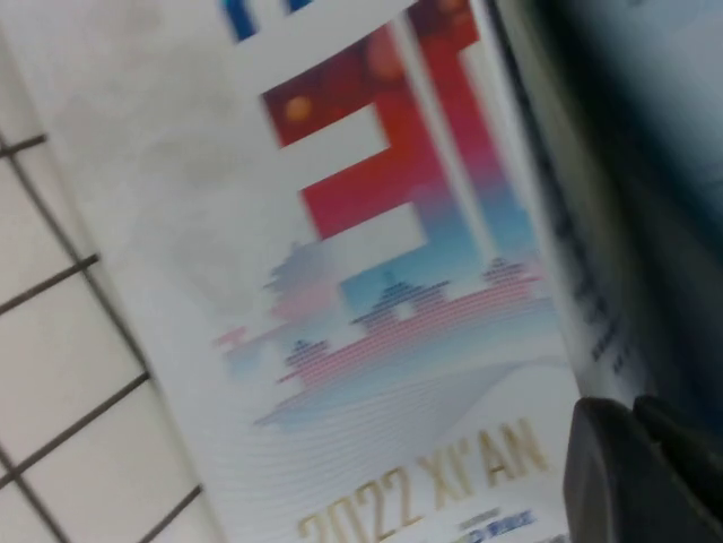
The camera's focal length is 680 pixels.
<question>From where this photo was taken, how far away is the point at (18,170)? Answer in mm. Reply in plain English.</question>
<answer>The estimated depth of the point at (18,170) from the camera is 204 millimeters.</answer>
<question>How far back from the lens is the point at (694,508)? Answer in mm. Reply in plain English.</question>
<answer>In this image, the depth of the point at (694,508) is roughly 79 millimeters.</answer>
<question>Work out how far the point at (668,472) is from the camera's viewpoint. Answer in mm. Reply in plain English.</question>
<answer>The range from the camera to the point at (668,472) is 87 millimeters.</answer>
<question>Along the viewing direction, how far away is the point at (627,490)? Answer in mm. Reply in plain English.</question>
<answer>The image puts the point at (627,490) at a depth of 83 millimeters.</answer>
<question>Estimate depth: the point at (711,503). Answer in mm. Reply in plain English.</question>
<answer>The estimated depth of the point at (711,503) from the camera is 85 millimeters.</answer>
